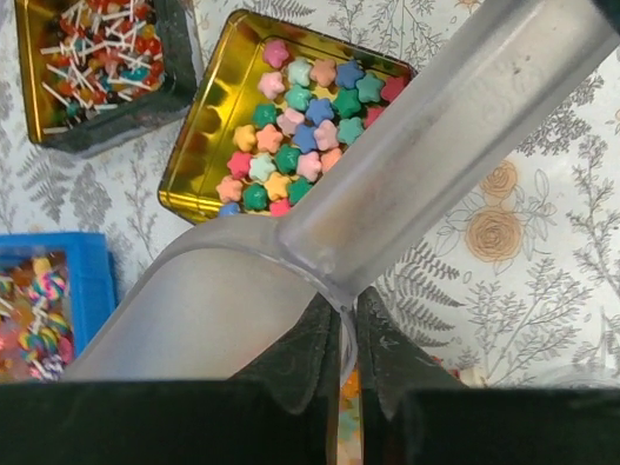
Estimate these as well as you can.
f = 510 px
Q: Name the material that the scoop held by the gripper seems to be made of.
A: Translucent plastic
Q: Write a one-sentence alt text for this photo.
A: A gripper holds a translucent scoop above containers of colorful small pieces, including star shapes in a gold-colored tray.
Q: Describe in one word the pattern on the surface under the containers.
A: Floral
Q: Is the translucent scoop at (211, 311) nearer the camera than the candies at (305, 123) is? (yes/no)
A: yes
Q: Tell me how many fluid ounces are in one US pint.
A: 16 fluid ounces
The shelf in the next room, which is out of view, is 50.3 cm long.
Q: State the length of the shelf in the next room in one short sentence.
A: The shelf in the next room is 50.3 cm long.
